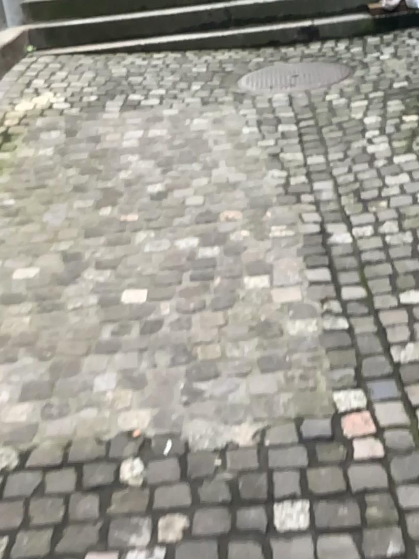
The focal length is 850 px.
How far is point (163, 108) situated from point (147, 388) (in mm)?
2692

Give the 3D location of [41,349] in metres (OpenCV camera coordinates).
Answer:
(-0.53, 0.22, 2.69)

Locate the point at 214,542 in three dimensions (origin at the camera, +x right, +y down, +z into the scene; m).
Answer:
(0.01, 0.58, 1.88)

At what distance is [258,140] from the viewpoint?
4197 millimetres

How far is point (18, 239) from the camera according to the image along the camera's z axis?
348cm

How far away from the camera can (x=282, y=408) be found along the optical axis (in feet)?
7.53

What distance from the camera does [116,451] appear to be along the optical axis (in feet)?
7.22

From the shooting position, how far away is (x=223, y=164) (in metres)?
3.98

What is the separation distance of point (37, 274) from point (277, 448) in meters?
1.37

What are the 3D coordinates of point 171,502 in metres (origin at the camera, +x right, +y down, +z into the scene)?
(-0.09, 0.53, 2.01)

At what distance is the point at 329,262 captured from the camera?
9.80 ft

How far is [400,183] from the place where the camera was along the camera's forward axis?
3469 millimetres

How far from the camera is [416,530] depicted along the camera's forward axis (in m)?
1.85

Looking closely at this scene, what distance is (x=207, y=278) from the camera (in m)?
2.98
